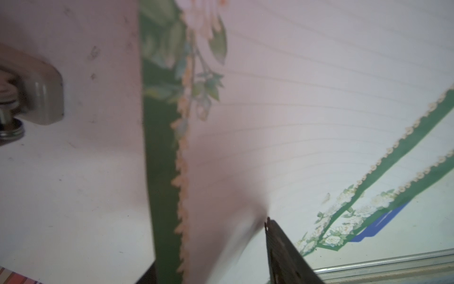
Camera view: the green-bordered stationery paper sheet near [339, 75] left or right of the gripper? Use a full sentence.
Horizontally, the green-bordered stationery paper sheet is offset from the gripper to the right.
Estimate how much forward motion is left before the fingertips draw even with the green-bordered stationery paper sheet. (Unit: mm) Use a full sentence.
In the gripper's forward direction, the gap from the tips to the green-bordered stationery paper sheet measures 10 millimetres.
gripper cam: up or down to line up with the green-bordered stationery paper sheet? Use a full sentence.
In image space, the end effector points at the green-bordered stationery paper sheet after moving up.
